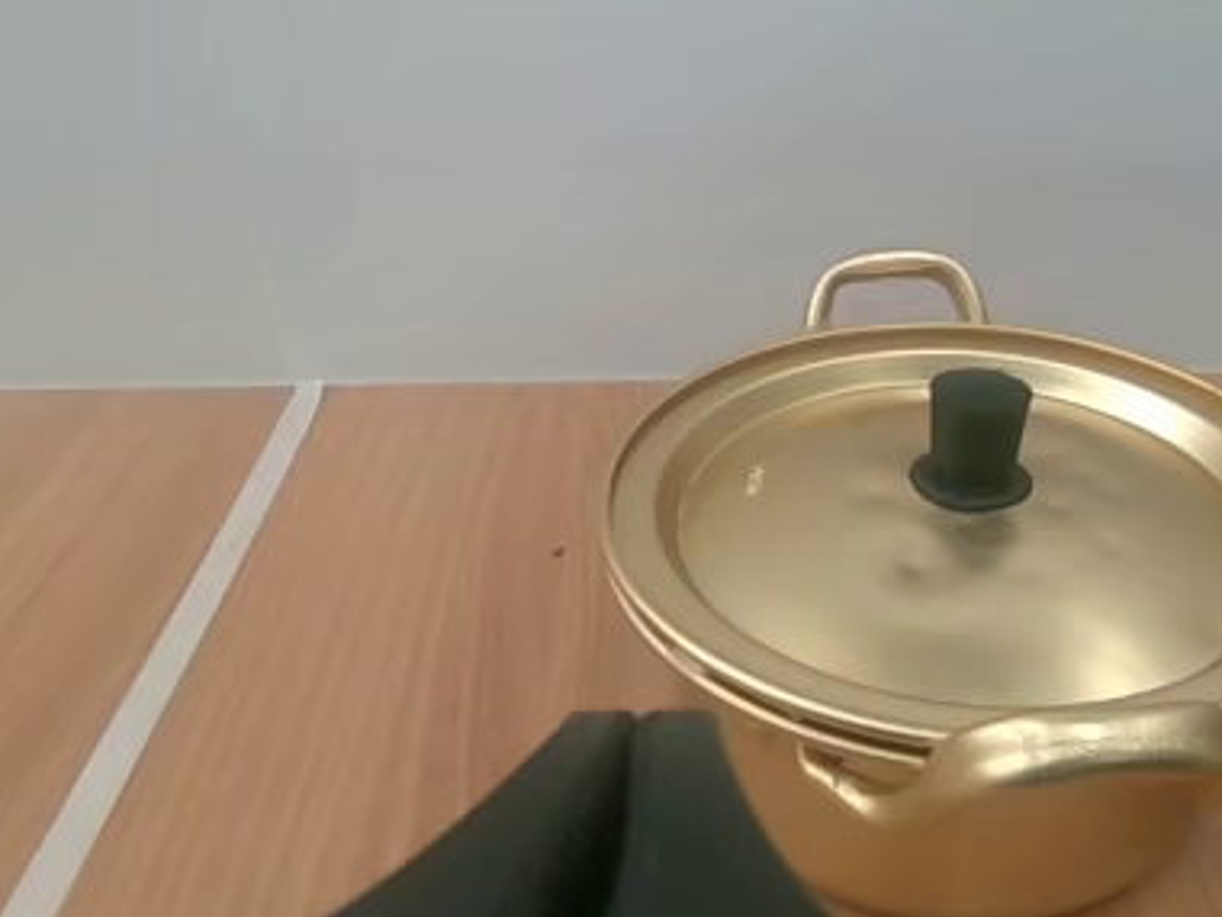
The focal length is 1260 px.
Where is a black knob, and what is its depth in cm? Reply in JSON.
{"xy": [969, 471], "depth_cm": 28.0}
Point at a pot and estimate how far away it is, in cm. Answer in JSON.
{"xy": [992, 583], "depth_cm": 26.1}
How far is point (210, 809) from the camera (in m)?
0.30
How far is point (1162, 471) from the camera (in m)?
0.31
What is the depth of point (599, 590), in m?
0.38
